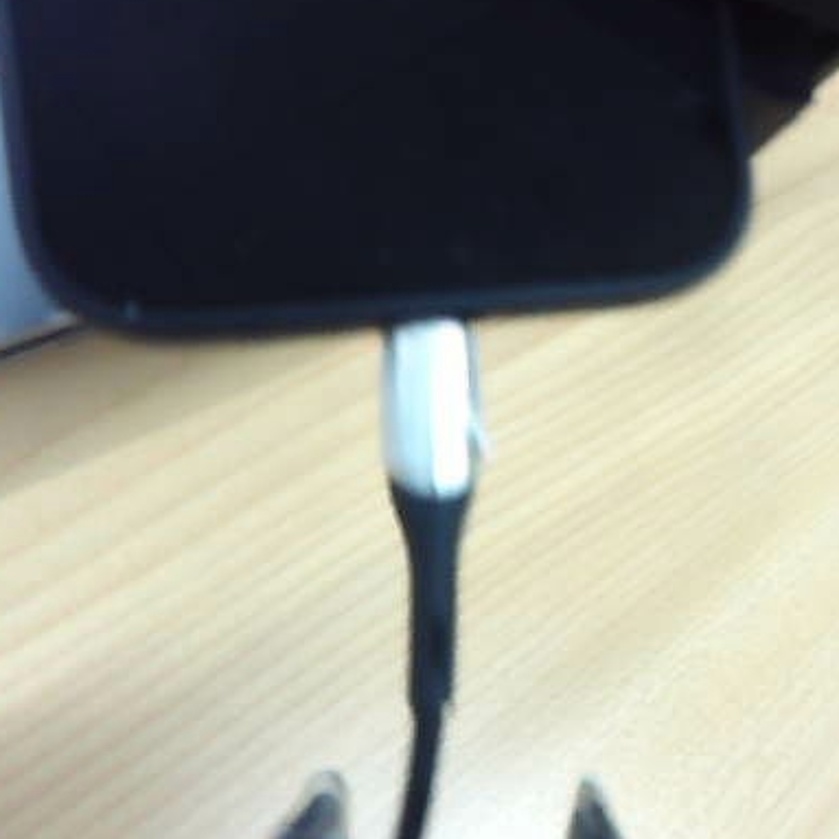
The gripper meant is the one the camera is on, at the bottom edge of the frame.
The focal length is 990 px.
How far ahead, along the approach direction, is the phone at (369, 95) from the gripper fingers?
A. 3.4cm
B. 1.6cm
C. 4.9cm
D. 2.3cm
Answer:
C
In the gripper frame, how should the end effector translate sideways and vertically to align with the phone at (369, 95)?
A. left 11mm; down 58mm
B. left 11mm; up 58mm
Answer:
B
